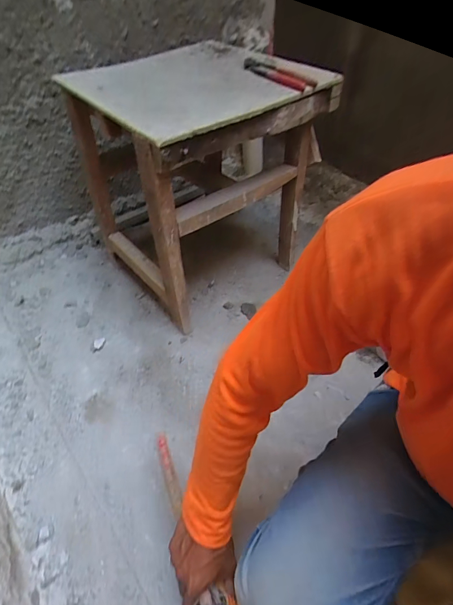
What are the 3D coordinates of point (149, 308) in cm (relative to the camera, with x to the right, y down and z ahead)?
(-24.1, 1.9, 110.7)

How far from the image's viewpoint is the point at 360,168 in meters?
1.581

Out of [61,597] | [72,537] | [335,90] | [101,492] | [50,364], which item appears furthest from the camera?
[50,364]

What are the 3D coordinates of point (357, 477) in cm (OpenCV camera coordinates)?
(15.4, 20.5, 41.6)

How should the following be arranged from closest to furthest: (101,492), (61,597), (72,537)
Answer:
(61,597) < (72,537) < (101,492)

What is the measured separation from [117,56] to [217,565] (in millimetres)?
1314

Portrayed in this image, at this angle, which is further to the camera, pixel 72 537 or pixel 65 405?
pixel 65 405

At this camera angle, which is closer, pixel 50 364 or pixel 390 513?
pixel 390 513

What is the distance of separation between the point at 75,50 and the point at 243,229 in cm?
76.2

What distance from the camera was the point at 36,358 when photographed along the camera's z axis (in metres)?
0.979

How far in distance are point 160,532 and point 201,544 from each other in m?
0.224

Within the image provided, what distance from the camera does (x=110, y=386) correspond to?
923mm

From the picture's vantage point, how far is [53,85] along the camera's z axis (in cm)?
101.7

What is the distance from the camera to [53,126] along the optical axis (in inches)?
42.87

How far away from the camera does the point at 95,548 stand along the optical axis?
0.635m

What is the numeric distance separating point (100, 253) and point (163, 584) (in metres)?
1.023

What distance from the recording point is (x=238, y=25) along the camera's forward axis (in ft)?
4.158

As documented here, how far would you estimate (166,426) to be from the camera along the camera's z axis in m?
0.837

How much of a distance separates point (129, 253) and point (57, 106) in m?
0.481

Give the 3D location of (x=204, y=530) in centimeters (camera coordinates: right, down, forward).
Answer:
(-3.2, 33.6, 52.2)

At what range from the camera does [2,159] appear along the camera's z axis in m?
1.055

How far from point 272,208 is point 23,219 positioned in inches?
36.10

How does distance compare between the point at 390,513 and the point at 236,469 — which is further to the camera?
the point at 236,469
